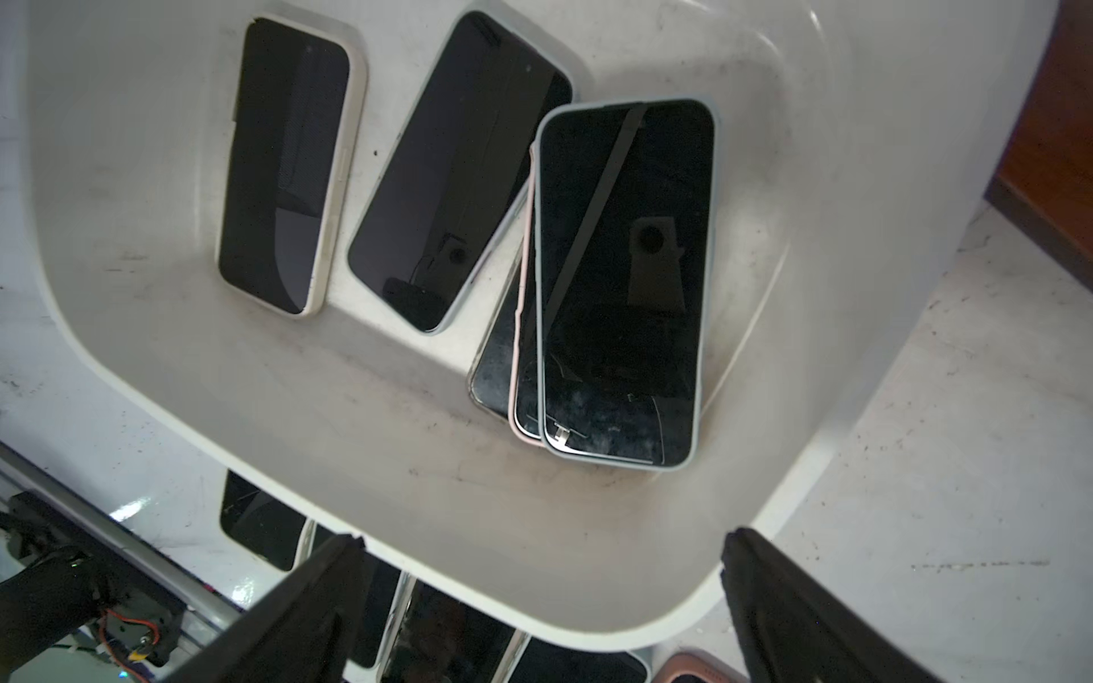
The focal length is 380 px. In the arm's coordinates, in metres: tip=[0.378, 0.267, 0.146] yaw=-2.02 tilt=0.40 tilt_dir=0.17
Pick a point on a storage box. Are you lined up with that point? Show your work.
Storage box: at (414, 485)
Where the gripper would land: (588, 419)
Gap right in the picture ≈ -0.088 m
Gap up in the picture ≈ -0.038 m
Picture right, in the arm's axes = (cos(yaw), sin(yaw)) = (cos(-2.02), sin(-2.02)) = (-0.434, -0.901)
Picture up, in the arm's axes = (-sin(yaw), cos(yaw)) = (0.901, -0.434)
Move = gap right × picture right + gap up × picture up = -0.088 × (-0.434, -0.901) + (-0.038) × (0.901, -0.434) = (0.004, 0.096) m
Target = tip + move = (0.378, 0.267) + (0.004, 0.096) = (0.382, 0.363) m
Distance to move = √(0.004² + 0.096²) = 0.096 m
Lined up (within 0.02 m)? 0.096 ≥ 0.02, so no
